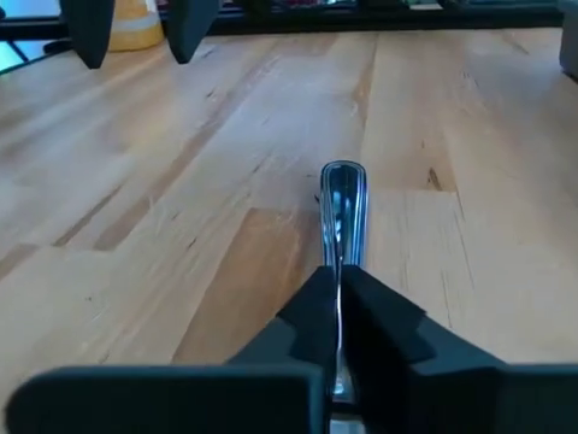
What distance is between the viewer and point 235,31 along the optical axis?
1.438 ft

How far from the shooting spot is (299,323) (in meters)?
0.069

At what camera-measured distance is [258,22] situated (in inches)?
16.95

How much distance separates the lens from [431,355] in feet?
0.192

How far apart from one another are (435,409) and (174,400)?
0.033 meters

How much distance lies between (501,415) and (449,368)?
0.020 m

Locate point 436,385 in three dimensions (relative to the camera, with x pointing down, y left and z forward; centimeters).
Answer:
(2.1, -1.9, 4.9)

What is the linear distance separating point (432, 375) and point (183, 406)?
34 millimetres

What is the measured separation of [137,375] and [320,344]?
0.113 feet

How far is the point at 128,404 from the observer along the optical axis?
0.113ft

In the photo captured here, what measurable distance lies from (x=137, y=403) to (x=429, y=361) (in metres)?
0.041

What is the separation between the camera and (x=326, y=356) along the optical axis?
2.37 inches

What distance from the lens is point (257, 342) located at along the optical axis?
6.3 cm

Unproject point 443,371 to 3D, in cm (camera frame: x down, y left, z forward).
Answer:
(2.2, -2.2, 5.3)

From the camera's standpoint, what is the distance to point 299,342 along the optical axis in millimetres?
62

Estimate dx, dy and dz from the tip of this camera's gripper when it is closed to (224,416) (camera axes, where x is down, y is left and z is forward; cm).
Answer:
(-0.1, 2.0, -7.4)

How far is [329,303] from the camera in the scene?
78 mm

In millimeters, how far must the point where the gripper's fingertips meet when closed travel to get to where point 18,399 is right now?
83

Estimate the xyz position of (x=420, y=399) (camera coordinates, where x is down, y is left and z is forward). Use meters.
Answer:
(0.025, -0.018, 0.053)
